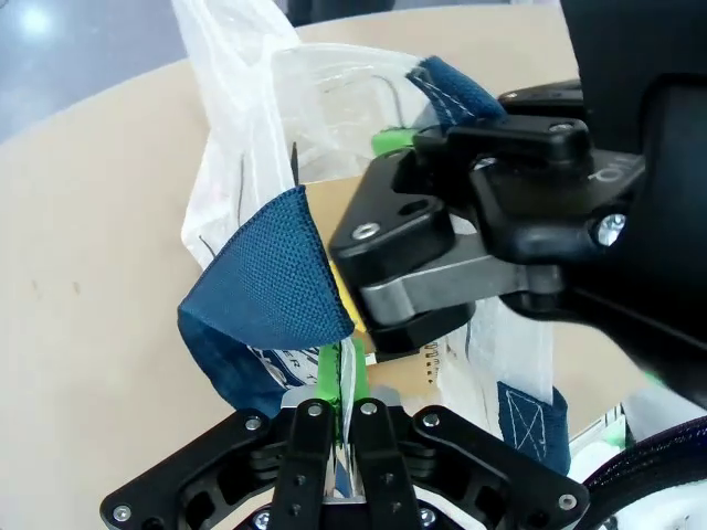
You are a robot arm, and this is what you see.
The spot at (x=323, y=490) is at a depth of 8 centimetres.
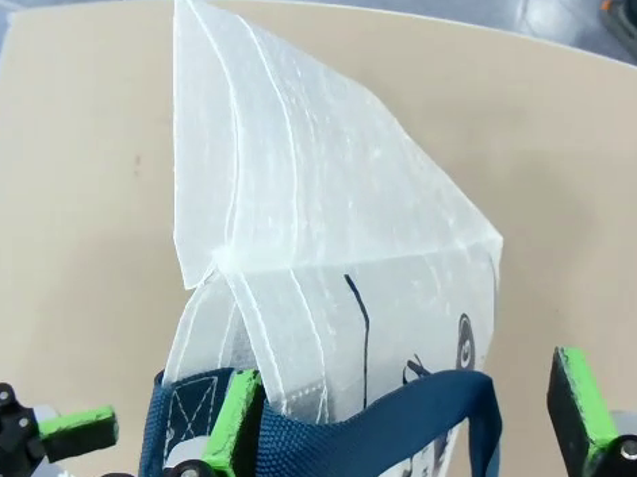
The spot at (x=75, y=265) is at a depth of 55 centimetres.
